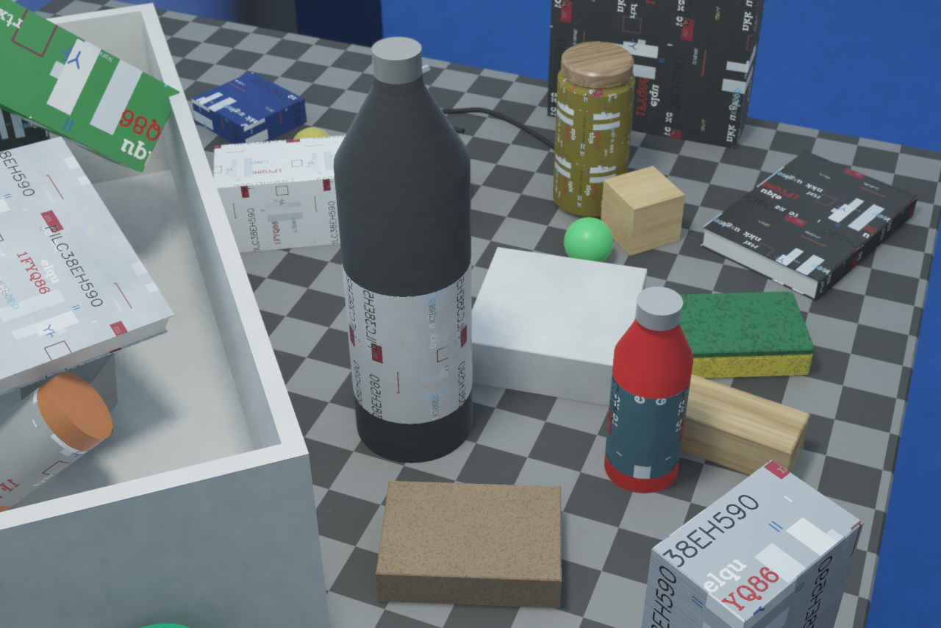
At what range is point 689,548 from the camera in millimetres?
641

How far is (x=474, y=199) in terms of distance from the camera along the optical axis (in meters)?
1.180

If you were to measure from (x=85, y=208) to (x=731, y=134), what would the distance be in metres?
0.648

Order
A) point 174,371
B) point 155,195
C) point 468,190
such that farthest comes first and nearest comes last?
point 155,195 > point 174,371 > point 468,190

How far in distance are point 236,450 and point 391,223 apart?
245 mm

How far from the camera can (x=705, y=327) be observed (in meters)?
0.986

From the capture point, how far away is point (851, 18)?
132.50 inches

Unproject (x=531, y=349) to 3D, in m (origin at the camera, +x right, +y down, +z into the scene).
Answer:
(0.046, 0.027, 0.946)

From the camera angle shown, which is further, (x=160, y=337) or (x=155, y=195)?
(x=155, y=195)

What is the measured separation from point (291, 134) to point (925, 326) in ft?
4.983

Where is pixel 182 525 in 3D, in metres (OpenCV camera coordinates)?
(-0.158, 0.116, 0.685)

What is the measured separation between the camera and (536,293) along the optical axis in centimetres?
99.9

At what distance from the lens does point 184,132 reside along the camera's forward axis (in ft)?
3.114

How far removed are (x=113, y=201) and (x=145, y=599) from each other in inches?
21.93

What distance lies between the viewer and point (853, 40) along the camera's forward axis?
3.266 metres

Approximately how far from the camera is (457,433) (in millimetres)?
915

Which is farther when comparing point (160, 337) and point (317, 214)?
point (317, 214)

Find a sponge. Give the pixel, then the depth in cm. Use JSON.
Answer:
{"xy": [746, 334], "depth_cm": 97.9}
